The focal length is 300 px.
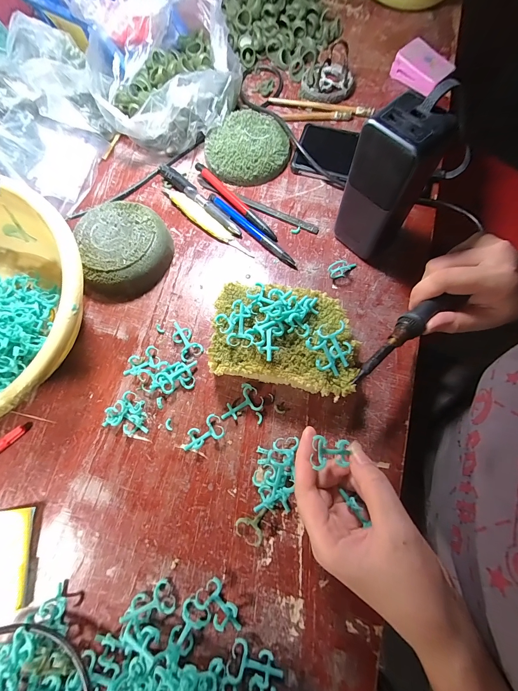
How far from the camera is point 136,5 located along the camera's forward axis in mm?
357

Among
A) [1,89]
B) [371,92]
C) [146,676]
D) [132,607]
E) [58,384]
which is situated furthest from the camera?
[371,92]

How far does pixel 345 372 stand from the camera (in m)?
0.266

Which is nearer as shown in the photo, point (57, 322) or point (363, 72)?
point (57, 322)

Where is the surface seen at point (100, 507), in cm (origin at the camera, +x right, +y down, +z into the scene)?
(-14.2, 14.5, 26.6)

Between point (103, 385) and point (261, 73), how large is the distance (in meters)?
0.490

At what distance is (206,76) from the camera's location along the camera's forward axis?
34.5 cm

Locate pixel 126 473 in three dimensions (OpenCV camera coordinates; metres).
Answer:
(-0.122, 0.118, 0.275)

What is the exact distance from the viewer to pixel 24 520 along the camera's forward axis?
26.4cm

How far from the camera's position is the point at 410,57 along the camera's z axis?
0.399m

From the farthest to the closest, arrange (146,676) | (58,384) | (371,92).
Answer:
1. (371,92)
2. (58,384)
3. (146,676)

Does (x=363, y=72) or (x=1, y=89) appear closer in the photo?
(x=1, y=89)

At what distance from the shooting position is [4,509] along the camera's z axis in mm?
268

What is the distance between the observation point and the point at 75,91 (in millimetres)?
366

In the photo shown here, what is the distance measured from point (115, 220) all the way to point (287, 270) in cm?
19.5

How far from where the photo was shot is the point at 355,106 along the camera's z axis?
0.402 m

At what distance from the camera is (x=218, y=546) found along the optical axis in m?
0.253

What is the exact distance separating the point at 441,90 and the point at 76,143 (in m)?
0.413

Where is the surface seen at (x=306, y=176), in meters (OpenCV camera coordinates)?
(0.059, -0.213, 0.374)

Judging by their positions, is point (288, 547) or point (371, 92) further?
point (371, 92)

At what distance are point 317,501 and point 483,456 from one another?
4.89 inches

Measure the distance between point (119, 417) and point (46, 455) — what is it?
77 millimetres

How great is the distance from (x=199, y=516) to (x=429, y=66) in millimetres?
608
